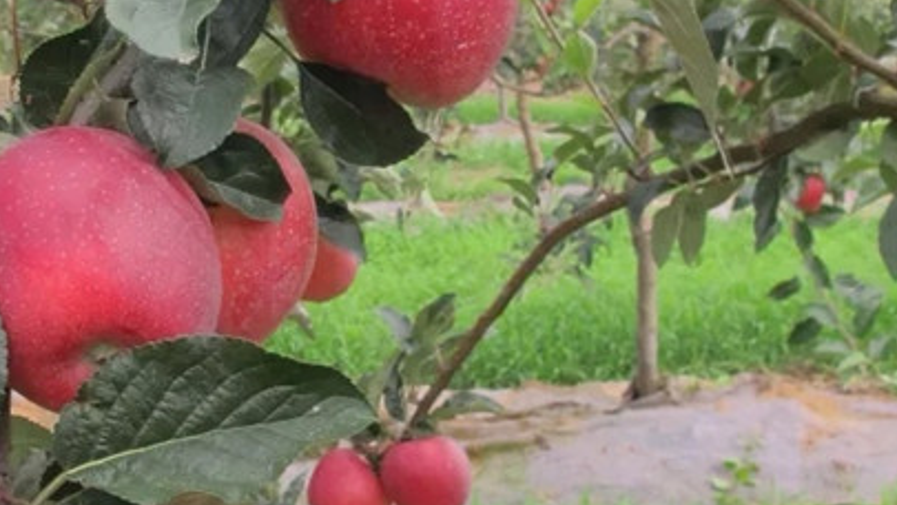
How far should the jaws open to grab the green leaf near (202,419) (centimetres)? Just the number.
4.5
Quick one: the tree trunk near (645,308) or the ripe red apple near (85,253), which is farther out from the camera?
tree trunk
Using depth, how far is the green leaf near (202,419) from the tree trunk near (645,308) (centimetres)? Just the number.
350.6
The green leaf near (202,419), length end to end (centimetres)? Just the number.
8.9
